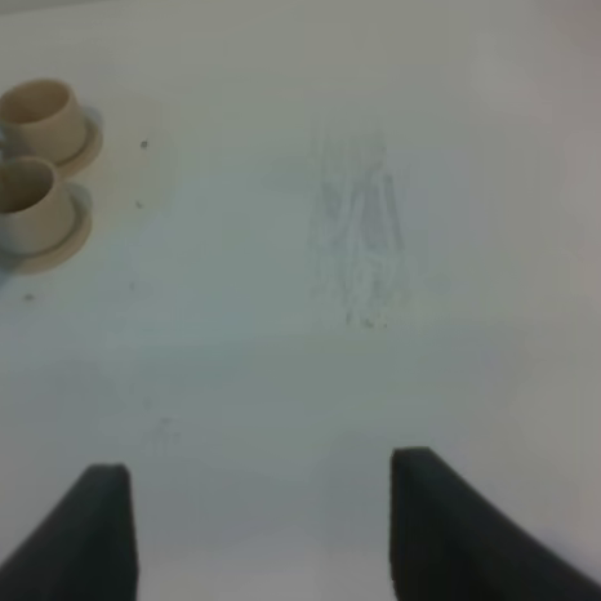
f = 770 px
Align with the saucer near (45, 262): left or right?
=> left
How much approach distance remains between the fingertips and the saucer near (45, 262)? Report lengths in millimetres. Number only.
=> 394
